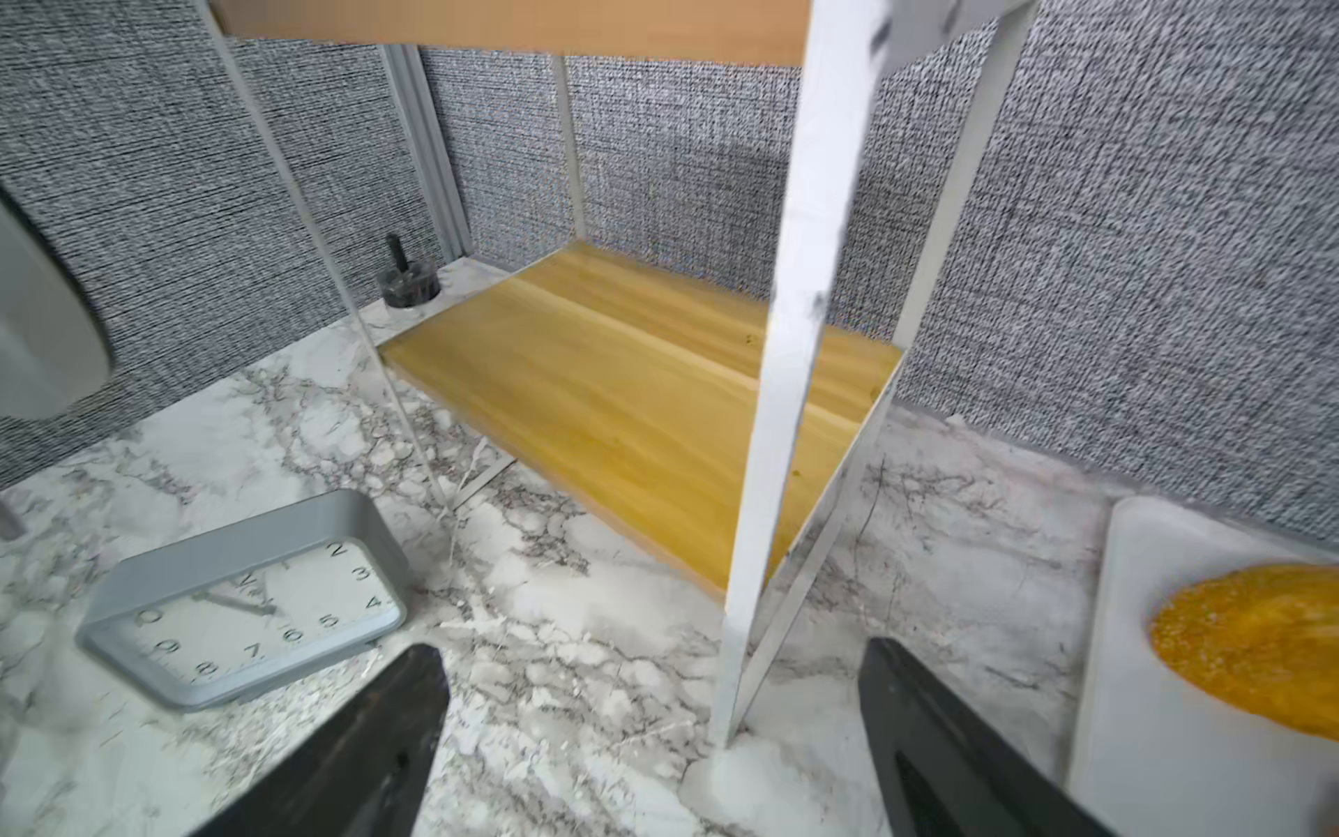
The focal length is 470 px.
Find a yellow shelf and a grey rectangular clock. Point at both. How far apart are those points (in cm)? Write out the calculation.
Yellow shelf: at (637, 391), depth ~ 28.3 cm
Grey rectangular clock: at (246, 616), depth ~ 29.7 cm
Offset across the image ~ 28.2 cm
Depth offset = 29.7 - 28.3 = 1.4 cm
Distance = sqrt(offset across the image**2 + depth offset**2) = sqrt(28.2**2 + 1.4**2) = 28.2 cm
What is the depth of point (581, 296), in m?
0.36
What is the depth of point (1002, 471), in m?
0.42
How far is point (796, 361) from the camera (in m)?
0.10
